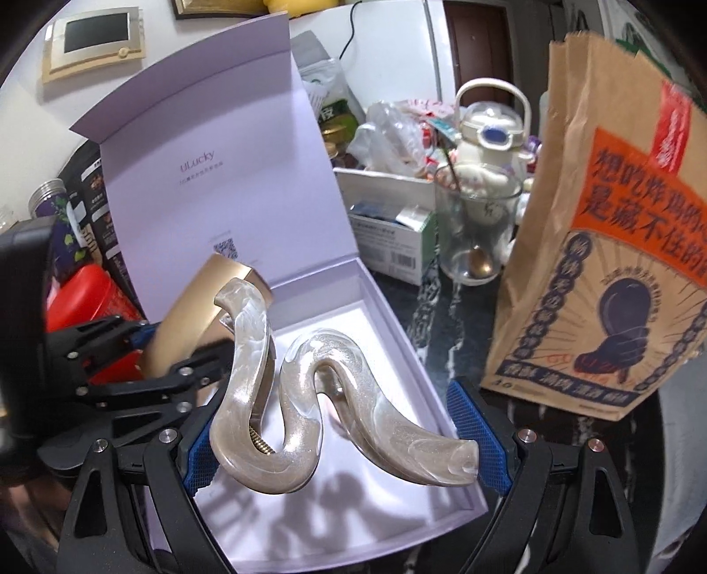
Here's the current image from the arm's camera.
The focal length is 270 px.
Which one is closer to the lens, the surface at (536, 299) or the surface at (391, 341), in this image?

the surface at (536, 299)

Please report the distance between the lens and the surface at (444, 392). Use cm.

approx. 20.4 centimetres

For the surface at (161, 155) and the surface at (509, 450), which is farther from the camera?

the surface at (161, 155)

Range to the surface at (519, 355), in cm?

approx. 15.0 centimetres

Camera-to-surface at (279, 471) range, in cm?

approx. 6.8 centimetres

